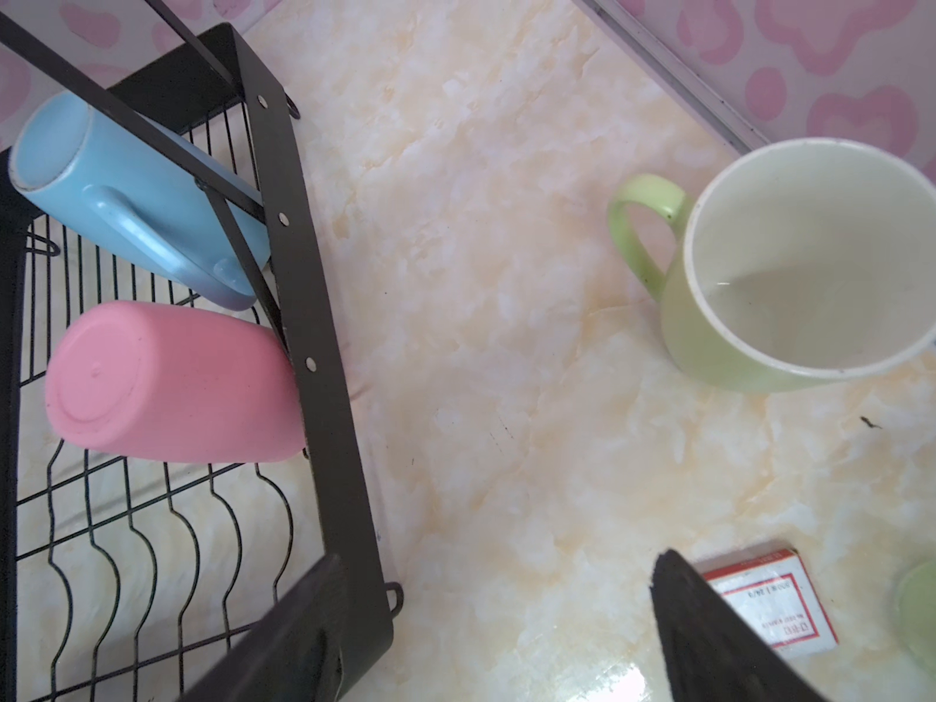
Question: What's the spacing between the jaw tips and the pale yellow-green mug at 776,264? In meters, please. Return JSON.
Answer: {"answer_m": 0.208}

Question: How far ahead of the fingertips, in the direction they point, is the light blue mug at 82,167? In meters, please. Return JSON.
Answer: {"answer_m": 0.143}

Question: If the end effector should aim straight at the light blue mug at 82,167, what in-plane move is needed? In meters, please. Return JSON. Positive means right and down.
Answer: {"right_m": -0.201, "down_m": -0.078}

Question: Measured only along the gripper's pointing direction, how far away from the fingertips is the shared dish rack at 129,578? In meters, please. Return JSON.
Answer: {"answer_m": 0.111}

